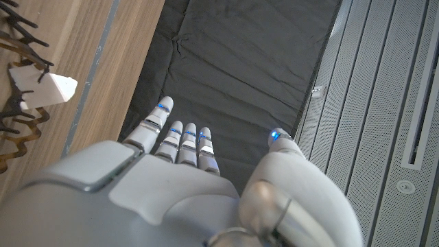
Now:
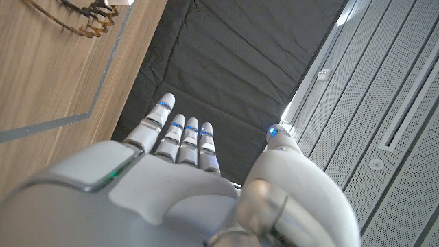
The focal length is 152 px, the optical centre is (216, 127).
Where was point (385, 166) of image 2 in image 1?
[417, 188]
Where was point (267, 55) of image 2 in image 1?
[263, 90]
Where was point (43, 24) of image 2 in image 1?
out of view
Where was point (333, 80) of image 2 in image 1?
[329, 96]
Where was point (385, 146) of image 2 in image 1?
[409, 164]
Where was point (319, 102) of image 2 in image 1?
[320, 120]
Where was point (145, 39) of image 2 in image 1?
[122, 105]
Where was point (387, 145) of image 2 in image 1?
[411, 162]
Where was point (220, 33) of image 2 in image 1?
[209, 77]
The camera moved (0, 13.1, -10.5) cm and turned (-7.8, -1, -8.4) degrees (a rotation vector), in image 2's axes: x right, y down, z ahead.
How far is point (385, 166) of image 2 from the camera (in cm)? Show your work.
Same point in image 1: (417, 188)
Lens distortion: small, but non-square pixels can throw off triangulation
Estimated depth: about 100.4 cm
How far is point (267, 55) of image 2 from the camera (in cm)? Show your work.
Same point in image 1: (263, 90)
Lens distortion: small, but non-square pixels can throw off triangulation
Estimated depth: about 88.0 cm
